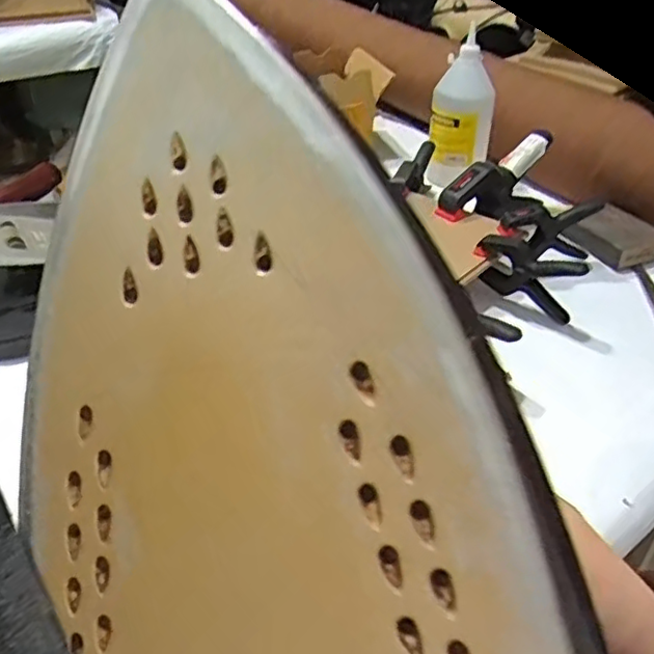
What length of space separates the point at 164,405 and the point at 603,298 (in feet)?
2.19

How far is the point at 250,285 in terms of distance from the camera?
113 millimetres

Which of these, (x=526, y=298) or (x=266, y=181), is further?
(x=526, y=298)

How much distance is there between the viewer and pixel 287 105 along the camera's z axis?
11.1cm

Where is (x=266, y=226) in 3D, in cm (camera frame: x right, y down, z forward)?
(-1.0, -1.7, 11.3)

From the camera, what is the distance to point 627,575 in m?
0.22

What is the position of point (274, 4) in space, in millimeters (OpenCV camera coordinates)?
(-101, -623, 1282)

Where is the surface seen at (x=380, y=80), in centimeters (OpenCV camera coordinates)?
(7.1, -32.8, 88.1)

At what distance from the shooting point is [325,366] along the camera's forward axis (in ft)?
0.35

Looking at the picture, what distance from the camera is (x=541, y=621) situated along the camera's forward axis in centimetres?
9.4

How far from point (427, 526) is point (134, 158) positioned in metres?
0.08

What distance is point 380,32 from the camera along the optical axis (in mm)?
1090

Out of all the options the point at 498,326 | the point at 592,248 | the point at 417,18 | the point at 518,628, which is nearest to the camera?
the point at 518,628

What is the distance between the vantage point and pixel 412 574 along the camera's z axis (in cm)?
10.2

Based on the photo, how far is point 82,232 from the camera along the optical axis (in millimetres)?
129

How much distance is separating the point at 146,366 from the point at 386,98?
1048mm

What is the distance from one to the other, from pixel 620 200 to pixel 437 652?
31.16 inches

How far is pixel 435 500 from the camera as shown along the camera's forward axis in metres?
0.10

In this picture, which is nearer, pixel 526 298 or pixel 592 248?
pixel 526 298

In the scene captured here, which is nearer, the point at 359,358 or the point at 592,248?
the point at 359,358

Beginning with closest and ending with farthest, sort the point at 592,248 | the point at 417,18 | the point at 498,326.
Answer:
the point at 498,326 → the point at 592,248 → the point at 417,18

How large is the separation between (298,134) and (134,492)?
71 millimetres
